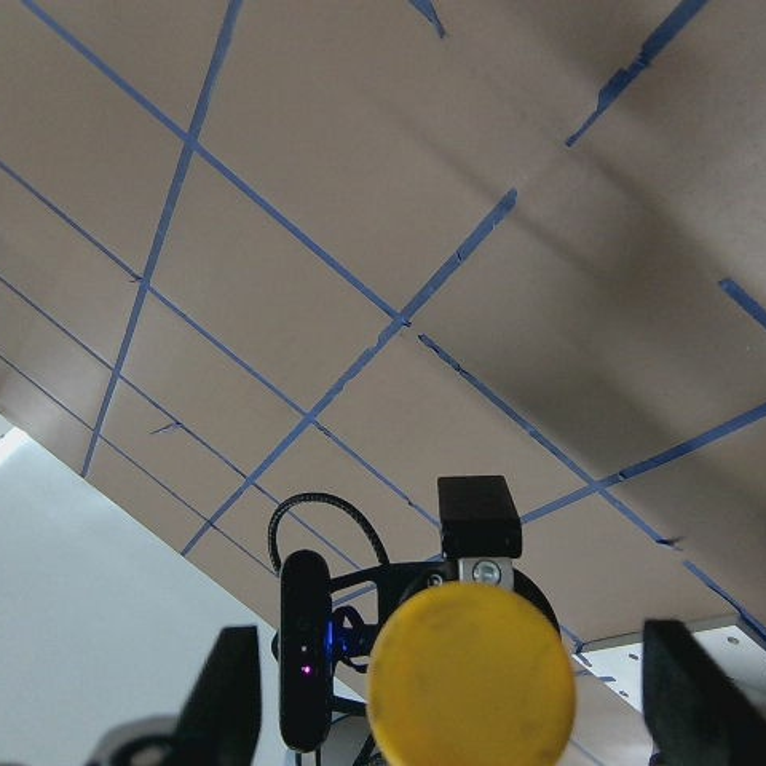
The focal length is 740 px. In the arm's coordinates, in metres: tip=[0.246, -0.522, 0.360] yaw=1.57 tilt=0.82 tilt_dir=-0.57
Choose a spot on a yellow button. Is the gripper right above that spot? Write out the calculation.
Yellow button: at (469, 674)
Where the gripper would land: (447, 652)
Gap right in the image ≈ 0.008 m
Gap up in the image ≈ 0.006 m, after correcting for the viewing angle (in raw pixels, the point is below the landing spot)
Image right, in the arm's axes = (cos(yaw), sin(yaw)) = (cos(1.57), sin(1.57)) = (0.001, 1.000)
Image up, in the arm's axes = (-sin(yaw), cos(yaw)) = (-1.000, 0.001)
Move = gap right * image right + gap up * image up = 0.008 * (0.001, 1.000) + 0.006 * (-1.000, 0.001) = (-0.006, 0.008) m
Goal = tip + move = (0.246, -0.522) + (-0.006, 0.008) = (0.240, -0.514) m
Length of the move = sqrt((-0.006)^2 + 0.008^2) = 0.010 m
Lined up (within 0.02 m)? 0.010 < 0.02, so yes
